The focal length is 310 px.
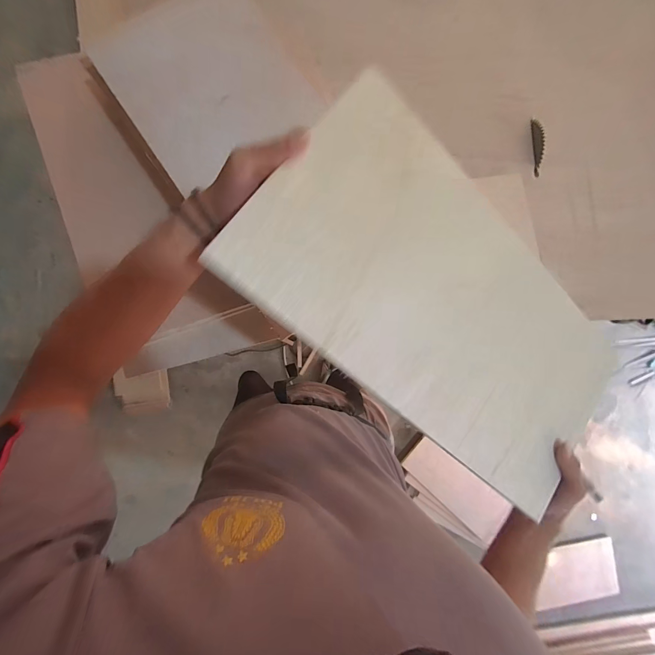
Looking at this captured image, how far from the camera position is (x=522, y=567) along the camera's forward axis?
0.416 m

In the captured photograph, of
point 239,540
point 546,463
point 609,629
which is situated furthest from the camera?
point 609,629

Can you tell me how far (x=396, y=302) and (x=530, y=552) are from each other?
39.6cm

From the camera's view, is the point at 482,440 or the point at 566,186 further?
the point at 566,186

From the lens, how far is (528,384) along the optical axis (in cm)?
39.6

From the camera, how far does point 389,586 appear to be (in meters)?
0.198

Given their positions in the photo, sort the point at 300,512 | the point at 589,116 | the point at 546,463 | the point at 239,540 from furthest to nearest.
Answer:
the point at 589,116 → the point at 546,463 → the point at 300,512 → the point at 239,540

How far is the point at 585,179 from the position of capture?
79.4 cm

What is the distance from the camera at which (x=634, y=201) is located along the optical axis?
835 mm

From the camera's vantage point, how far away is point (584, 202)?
0.795 meters

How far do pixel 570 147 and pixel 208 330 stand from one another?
3.150 ft

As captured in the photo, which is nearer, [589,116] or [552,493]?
[552,493]

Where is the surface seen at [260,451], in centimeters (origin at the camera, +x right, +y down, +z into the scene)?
(-8.0, 14.8, 37.2)

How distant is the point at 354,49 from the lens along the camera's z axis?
80.6 cm

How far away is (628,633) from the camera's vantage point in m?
1.544

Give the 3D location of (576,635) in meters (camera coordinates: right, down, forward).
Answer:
(1.234, 1.532, 1.545)

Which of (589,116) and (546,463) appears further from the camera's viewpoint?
(589,116)

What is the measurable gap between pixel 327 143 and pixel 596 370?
454 millimetres

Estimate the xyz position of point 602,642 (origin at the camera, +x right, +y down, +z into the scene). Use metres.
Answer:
(1.361, 1.558, 1.540)

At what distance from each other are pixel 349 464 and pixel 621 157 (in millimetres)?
1037

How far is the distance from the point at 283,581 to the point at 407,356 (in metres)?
0.221

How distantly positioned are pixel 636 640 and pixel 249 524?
250.6cm

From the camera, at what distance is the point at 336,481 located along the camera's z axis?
0.302 m
